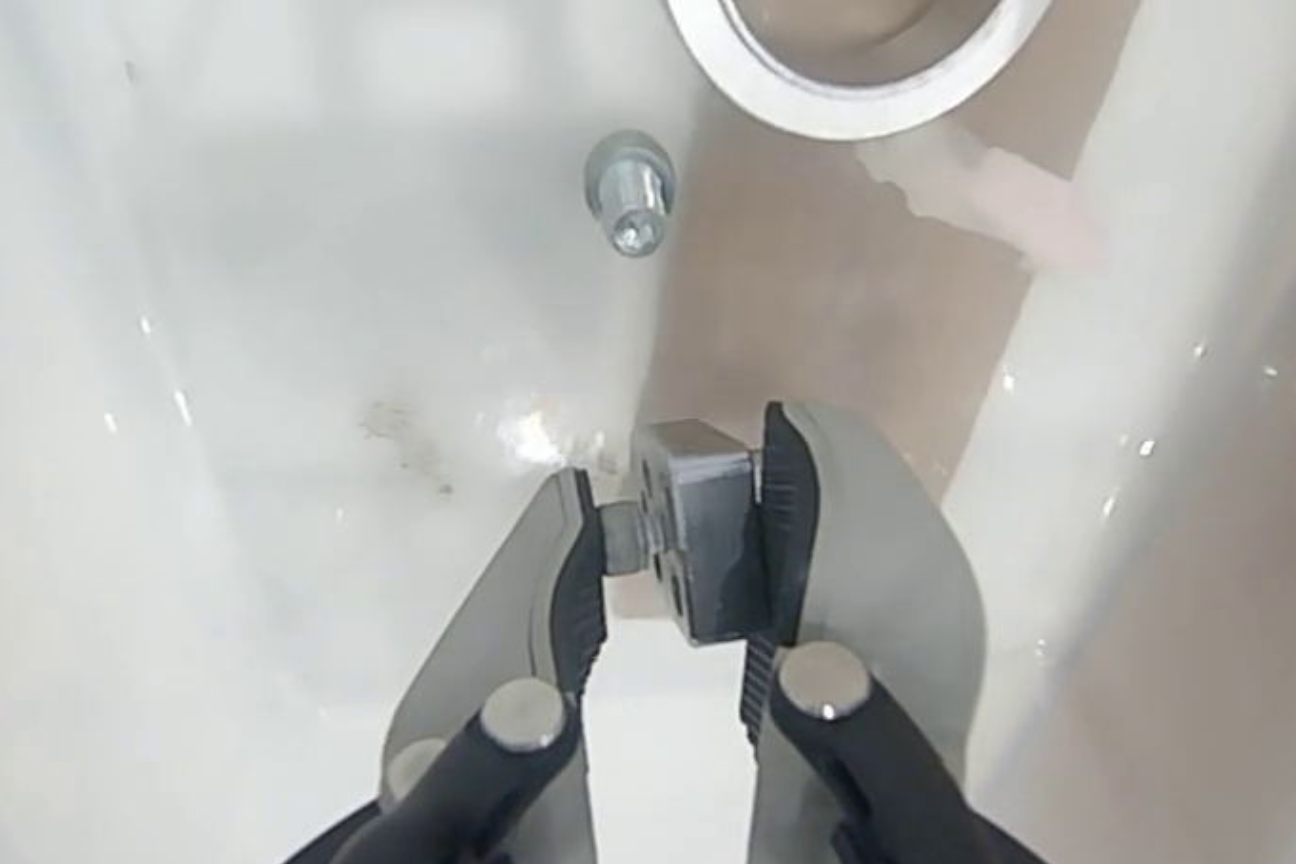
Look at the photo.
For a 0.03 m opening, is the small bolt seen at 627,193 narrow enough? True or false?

true

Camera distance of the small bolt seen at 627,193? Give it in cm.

approximately 12.7 cm

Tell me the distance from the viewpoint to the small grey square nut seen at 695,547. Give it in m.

approximately 0.122 m

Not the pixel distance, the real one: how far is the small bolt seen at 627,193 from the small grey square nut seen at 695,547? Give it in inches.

approximately 2.0 in

